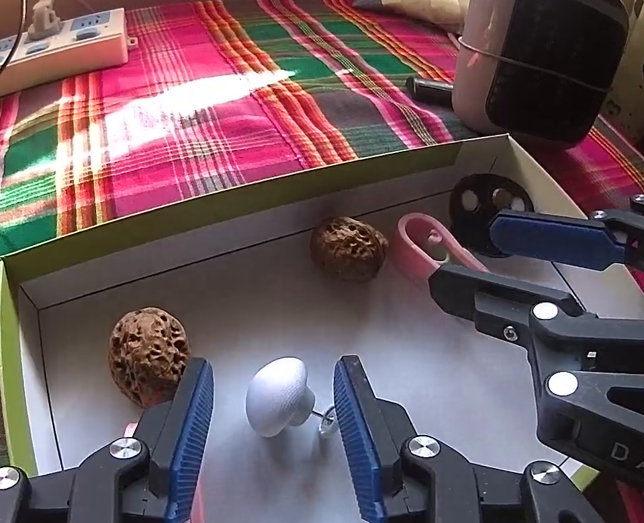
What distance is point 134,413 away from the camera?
12.2 centimetres

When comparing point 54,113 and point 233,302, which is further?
point 54,113

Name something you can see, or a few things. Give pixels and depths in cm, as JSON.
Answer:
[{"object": "shallow white box", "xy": [23, 317], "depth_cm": 11.8}, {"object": "small white mushroom-shaped knob", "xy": [277, 395], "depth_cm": 11.4}]

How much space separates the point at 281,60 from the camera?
0.939 feet

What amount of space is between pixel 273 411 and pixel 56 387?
8.0 centimetres

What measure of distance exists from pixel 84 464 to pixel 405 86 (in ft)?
0.995

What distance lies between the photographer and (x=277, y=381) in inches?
4.57

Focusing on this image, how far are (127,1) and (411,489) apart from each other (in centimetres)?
51.4

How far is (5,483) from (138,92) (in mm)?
248

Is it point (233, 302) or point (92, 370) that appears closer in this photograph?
point (92, 370)

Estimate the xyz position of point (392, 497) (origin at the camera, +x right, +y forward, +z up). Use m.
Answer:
(0.015, 0.071, -0.046)

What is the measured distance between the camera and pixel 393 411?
0.095 metres

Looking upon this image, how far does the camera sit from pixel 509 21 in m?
0.190

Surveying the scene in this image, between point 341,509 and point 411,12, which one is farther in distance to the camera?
point 411,12

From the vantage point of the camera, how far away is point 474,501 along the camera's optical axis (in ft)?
0.207

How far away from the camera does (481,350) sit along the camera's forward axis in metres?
0.160

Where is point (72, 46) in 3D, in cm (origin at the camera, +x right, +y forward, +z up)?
(-17.7, 23.2, 16.0)

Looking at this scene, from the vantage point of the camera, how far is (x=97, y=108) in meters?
0.221
